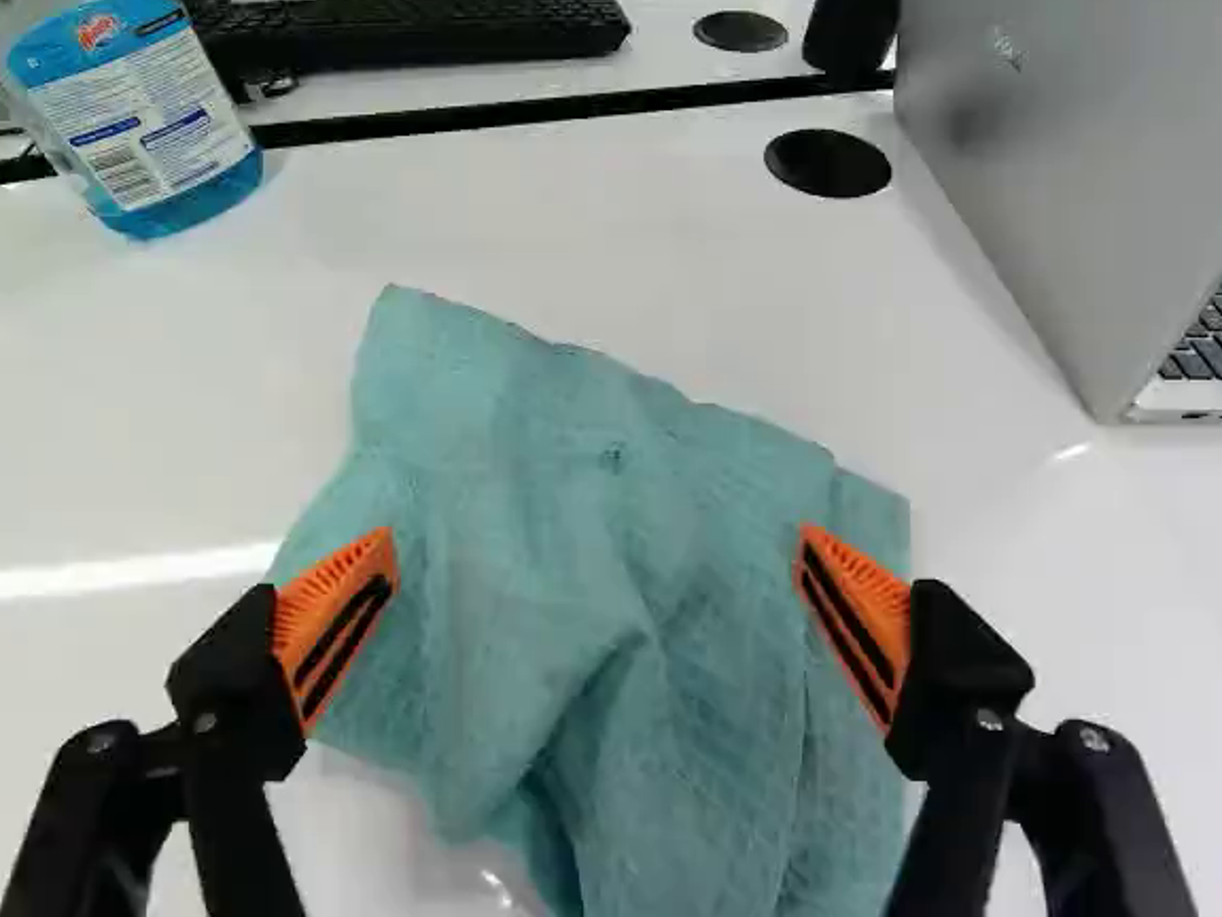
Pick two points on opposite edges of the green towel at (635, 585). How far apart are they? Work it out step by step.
Physical size ≈ 17.4 cm
Opposite edges: (528, 862), (705, 407)
Size in pixels = √((705 - 528)² + (862 - 407)²) = 488 px
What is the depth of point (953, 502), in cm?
22.1
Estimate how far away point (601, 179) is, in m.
0.356
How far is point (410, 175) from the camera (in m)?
0.363
